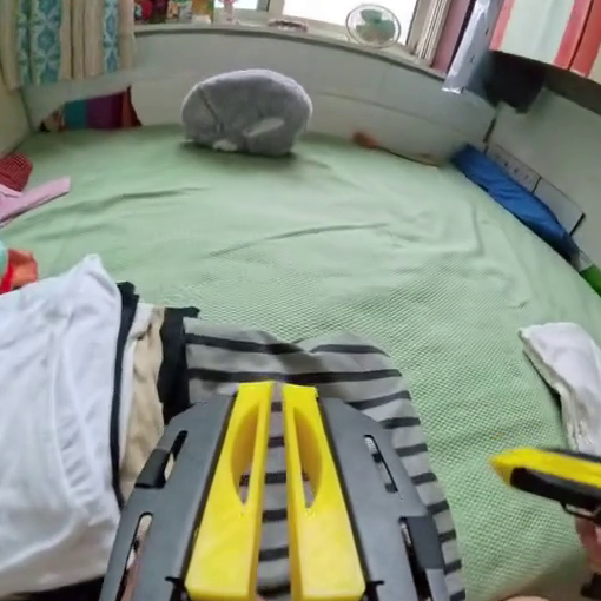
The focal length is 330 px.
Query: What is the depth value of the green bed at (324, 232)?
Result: Somewhere near 72.5 cm.
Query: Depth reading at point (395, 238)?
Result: Maybe 79.5 cm.
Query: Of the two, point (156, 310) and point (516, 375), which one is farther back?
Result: Point (516, 375) is more distant.
